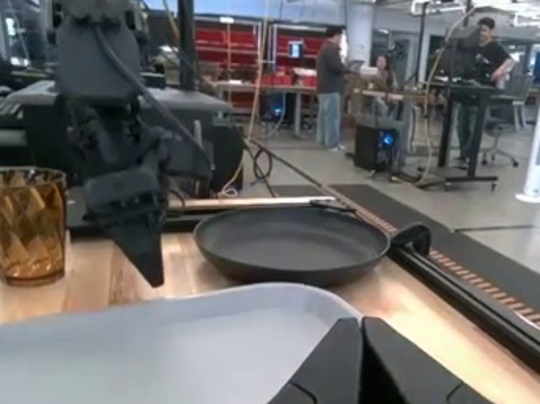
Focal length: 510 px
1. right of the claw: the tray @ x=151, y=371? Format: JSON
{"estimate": false}
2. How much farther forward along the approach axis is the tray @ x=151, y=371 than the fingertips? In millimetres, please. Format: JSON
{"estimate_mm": 256}
